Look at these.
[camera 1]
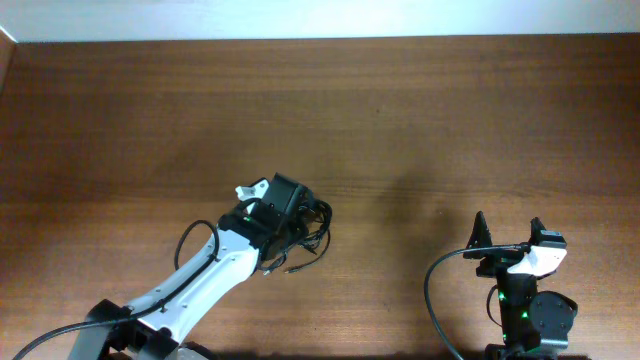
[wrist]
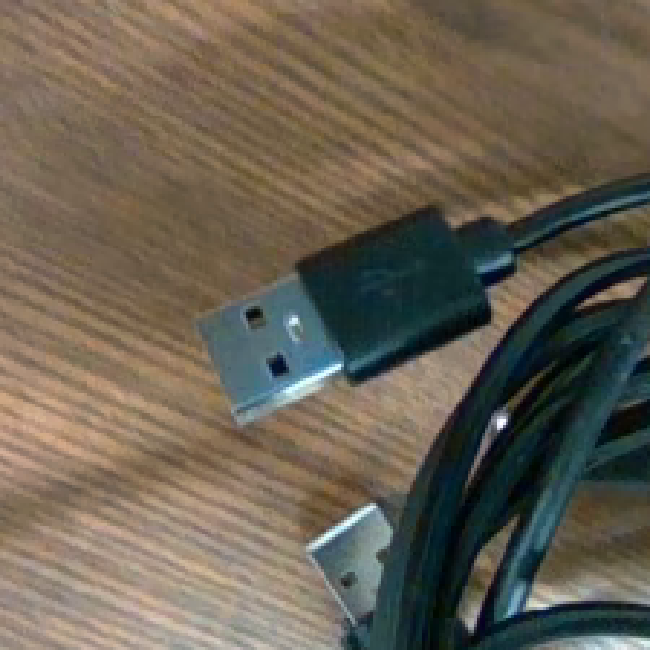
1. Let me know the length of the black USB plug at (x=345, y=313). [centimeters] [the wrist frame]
I'd put the black USB plug at (x=345, y=313) at 4.0 centimetres.
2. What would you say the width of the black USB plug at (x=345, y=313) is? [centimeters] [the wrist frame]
I'd say 1.7 centimetres.
